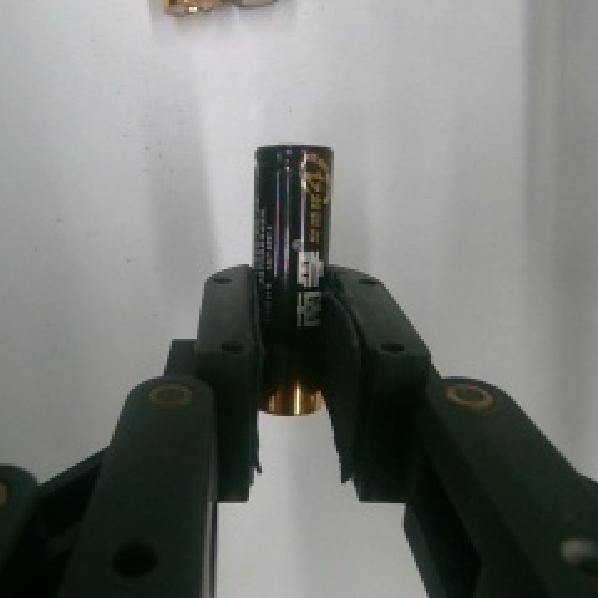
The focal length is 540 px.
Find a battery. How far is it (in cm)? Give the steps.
Location: (295, 317)
Edge pixels: (257, 280), (325, 280)
Apparent span = 325 − 257 = 68 px
True span ≈ 1.2 cm
Depth = focal length × true span ÷ apparent span = 540 × 1.2 ÷ 68 = 9.5 cm
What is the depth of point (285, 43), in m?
0.142
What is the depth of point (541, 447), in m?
0.063
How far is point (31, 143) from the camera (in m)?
0.148
